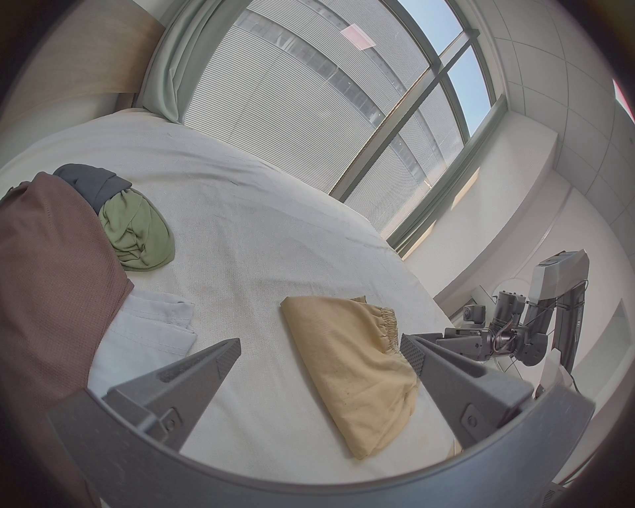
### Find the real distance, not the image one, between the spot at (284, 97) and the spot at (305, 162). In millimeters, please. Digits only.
488

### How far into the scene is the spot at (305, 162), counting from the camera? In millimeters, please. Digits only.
1206

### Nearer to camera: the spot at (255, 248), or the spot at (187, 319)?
spot at (187, 319)

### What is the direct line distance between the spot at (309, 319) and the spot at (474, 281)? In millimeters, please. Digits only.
2531

